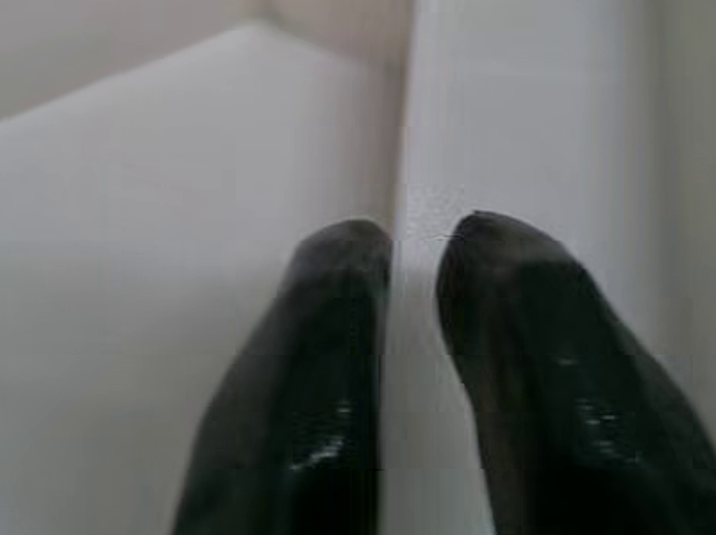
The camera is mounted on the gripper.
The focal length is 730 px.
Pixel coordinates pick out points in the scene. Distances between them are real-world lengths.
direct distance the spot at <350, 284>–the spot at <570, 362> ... 2.2 centimetres
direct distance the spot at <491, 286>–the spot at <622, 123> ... 8.8 centimetres
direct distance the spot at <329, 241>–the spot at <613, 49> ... 9.5 centimetres
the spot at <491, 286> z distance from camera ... 7.4 centimetres
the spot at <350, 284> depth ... 7.2 centimetres
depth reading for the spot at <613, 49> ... 15.0 centimetres
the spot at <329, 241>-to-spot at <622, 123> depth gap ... 5.8 centimetres
